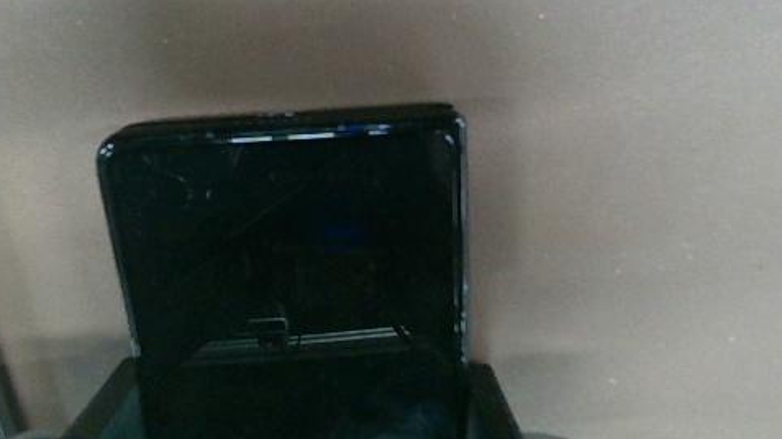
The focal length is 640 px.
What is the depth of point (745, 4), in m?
0.12
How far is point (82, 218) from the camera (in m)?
0.14
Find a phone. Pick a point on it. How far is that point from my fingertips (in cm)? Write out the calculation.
Where the fingertips would meet: pixel (313, 387), depth ≈ 16.4 cm
Phone: pixel (290, 243), depth ≈ 12.9 cm
Forward = object depth − fingertip depth = 12.9 − 16.4 = -3.5 cm
Right of the fingertips ≈ -0.2 cm
Down from the fingertips ≈ -4.2 cm
Straight-line distance = √(forward² + right² + down²) = √((-3.5)² + (-0.2)² + (-4.2)²) = 5.5 cm
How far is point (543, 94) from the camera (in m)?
0.13
